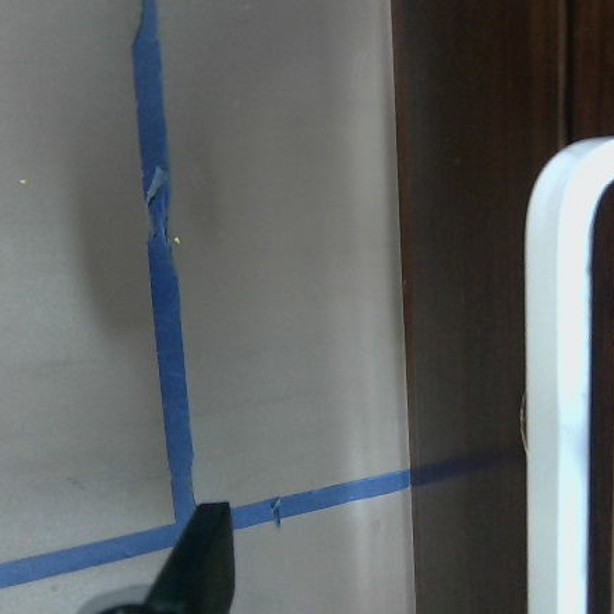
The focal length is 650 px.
**Is the white handle seen at [574, 180] found on the right side of the jaws from the camera's view?**
Yes.

**Does the hand have to go higher or lower in its camera image to point at the white handle seen at [574, 180]?**
Up, in its own frame.

**distance from camera to the white handle seen at [574, 180]?**
126 mm from the camera.

